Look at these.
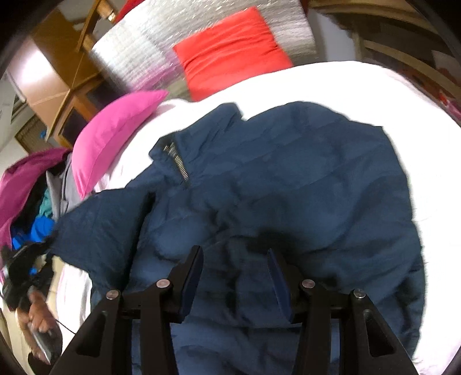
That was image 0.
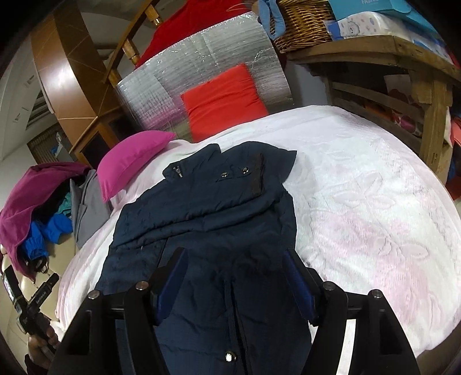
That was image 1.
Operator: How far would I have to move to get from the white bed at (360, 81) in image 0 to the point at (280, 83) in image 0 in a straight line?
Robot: about 169 millimetres
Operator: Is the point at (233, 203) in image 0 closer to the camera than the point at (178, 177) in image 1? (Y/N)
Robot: Y
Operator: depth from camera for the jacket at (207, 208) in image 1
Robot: about 281 millimetres
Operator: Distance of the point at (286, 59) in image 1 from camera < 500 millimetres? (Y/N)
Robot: N
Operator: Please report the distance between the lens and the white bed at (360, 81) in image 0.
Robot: about 199 millimetres
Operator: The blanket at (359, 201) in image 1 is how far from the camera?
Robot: about 219 millimetres
